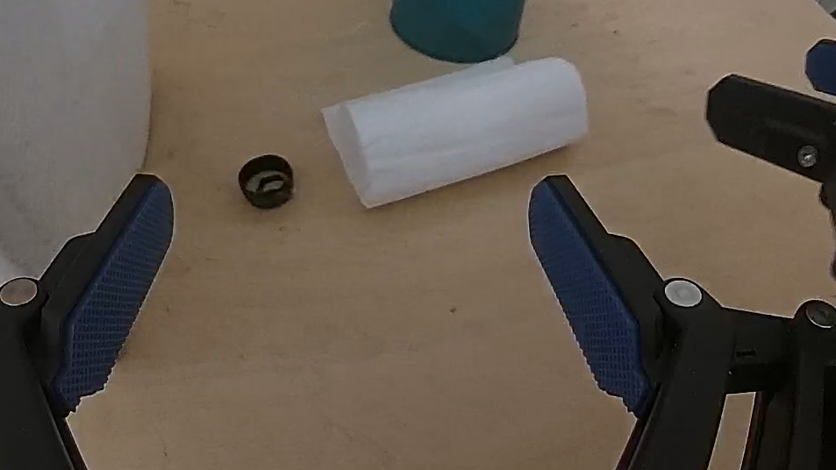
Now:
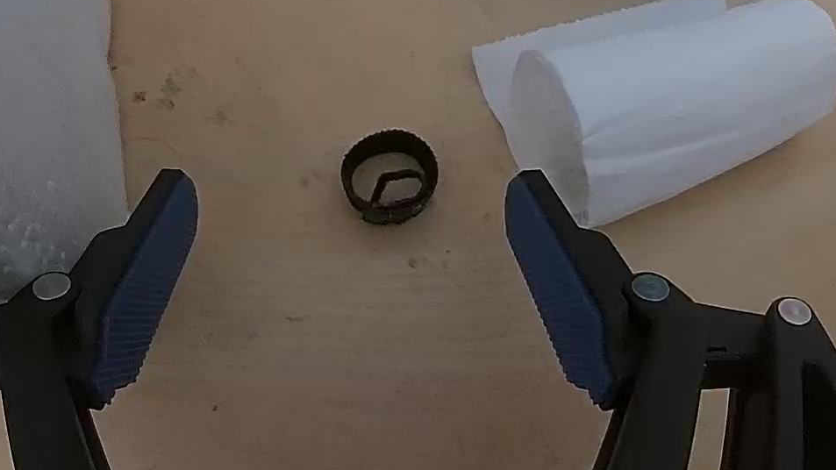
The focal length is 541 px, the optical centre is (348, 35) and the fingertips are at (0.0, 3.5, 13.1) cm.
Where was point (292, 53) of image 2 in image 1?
[211, 116]
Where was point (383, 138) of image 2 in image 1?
[263, 160]
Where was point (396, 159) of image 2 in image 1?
[271, 172]
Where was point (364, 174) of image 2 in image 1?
[252, 180]
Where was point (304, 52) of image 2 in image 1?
[218, 115]
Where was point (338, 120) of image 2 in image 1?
[235, 151]
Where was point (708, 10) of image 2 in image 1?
[477, 75]
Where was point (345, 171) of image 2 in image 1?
[241, 179]
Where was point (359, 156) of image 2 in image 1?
[249, 172]
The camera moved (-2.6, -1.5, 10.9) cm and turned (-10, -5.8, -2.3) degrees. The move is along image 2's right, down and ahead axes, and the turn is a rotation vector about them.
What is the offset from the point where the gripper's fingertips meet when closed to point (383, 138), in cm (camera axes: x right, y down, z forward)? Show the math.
Match in image 1: (263, 160)
Lens distortion: small
Without the rotation = (263, 160) rotated by (10, 5.8, 2.3) degrees = (317, 60)
Parallax in y = 60 − 138 = -78 px
Pixels from centre = 60 − 35 = 25 px
Depth = (focal length × move down − pixels from centre × move ahead) / parallax = (541 × (-1.5) − 25 × 10.9) / (-78) = (-811.5 − 272.5) / (-78) = -1084 / (-78) = 13.9 cm
Right of the camera = (x − centre x) × depth / focal length = (383 − 348) × 13.9 / 541 = 0.9 cm
Down from the camera = (y − centre y) × depth / focal length = (138 − 35) × 13.9 / 541 = 2.6 cm
Offset = (right, down, depth) − fingertips = (0.9, 2.6, 13.9) − (0.0, 3.5, 13.1) = (0.9, -0.9, 0.8) cm
Between the fingers? maybe
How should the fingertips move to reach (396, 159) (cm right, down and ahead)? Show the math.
Match in image 1: (271, 172)
Lens distortion: small
Without the rotation = (271, 172) rotated by (10, 5.8, 2.3) degrees = (324, 72)
Parallax in y = 72 − 159 = -87 px
Pixels from centre = 72 − 35 = 37 px
Depth = (focal length × move down − pixels from centre × move ahead) / parallax = (541 × (-1.5) − 37 × 10.9) / (-87) = (-811.5 − 403.3) / (-87) = -1214.8 / (-87) = 14.0 cm
Right of the camera = (x − centre x) × depth / focal length = (396 − 348) × 14.0 / 541 = 1.2 cm
Down from the camera = (y − centre y) × depth / focal length = (159 − 35) × 14.0 / 541 = 3.2 cm
Offset = (right, down, depth) − fingertips = (1.2, 3.2, 14.0) − (0.0, 3.5, 13.1) = (1.2, -0.3, 0.9) cm
Between the fingers? maybe
